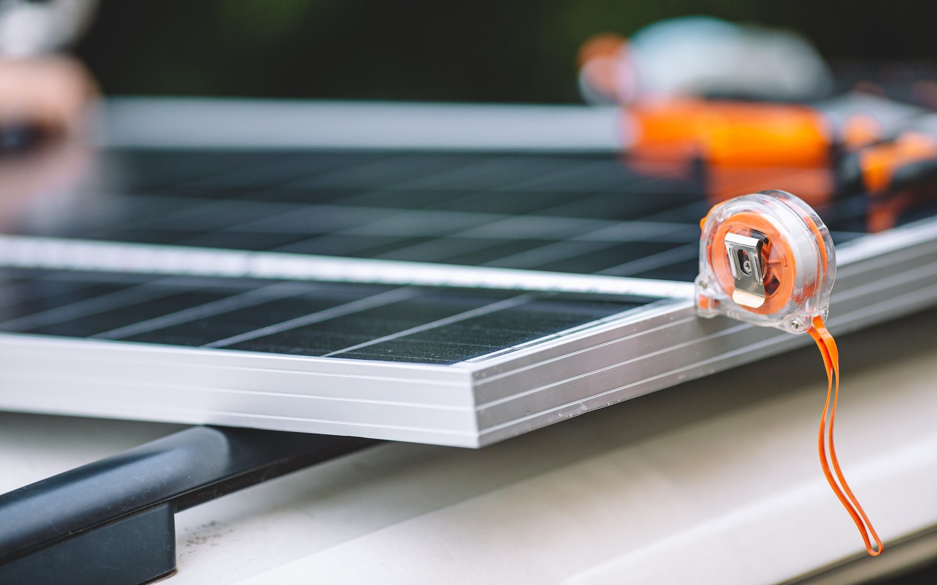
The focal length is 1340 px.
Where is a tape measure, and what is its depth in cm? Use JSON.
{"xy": [780, 294], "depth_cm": 64.7}
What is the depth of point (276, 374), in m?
0.679
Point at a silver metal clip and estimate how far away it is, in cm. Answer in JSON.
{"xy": [746, 269], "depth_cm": 66.5}
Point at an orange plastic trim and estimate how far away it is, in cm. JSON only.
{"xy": [771, 259], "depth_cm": 64.5}
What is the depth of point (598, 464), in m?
0.764
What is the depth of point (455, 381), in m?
0.628
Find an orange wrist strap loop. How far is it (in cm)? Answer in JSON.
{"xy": [828, 439], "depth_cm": 65.8}
